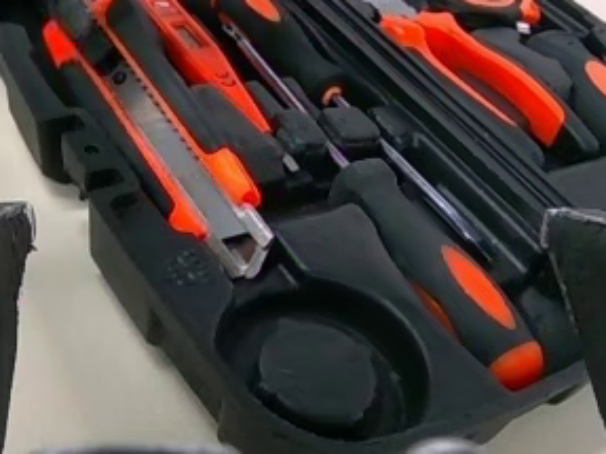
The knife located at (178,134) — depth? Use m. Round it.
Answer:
0.28 meters, roughly.
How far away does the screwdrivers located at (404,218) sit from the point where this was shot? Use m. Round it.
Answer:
I'd estimate 0.28 meters.
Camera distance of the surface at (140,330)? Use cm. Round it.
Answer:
I'd say 24 centimeters.
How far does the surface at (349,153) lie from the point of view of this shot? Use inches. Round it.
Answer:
It's about 12 inches away.
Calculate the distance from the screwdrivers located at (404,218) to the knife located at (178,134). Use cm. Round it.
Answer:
I get 8 centimeters.
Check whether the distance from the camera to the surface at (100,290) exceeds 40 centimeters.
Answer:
Nope.
